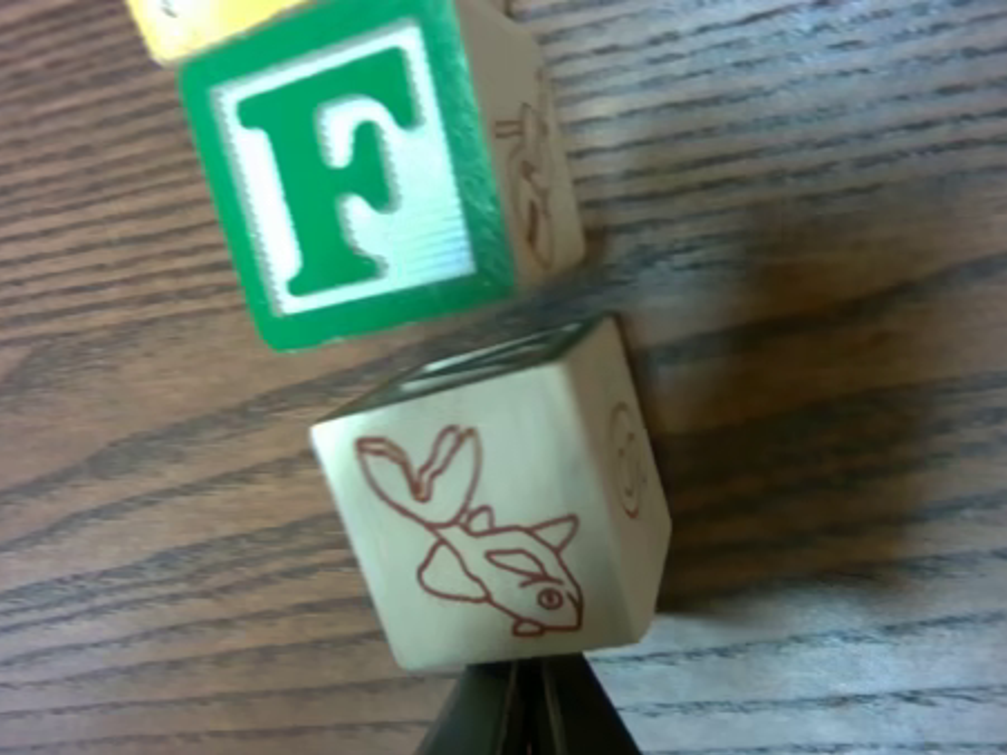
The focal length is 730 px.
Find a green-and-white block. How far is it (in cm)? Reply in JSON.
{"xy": [376, 115], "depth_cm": 6.6}
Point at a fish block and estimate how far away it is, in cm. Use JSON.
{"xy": [490, 461], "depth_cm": 7.2}
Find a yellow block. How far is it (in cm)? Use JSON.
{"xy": [177, 34], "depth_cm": 6.9}
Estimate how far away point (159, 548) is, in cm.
13.0
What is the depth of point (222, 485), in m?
0.12
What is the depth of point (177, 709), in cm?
14.0
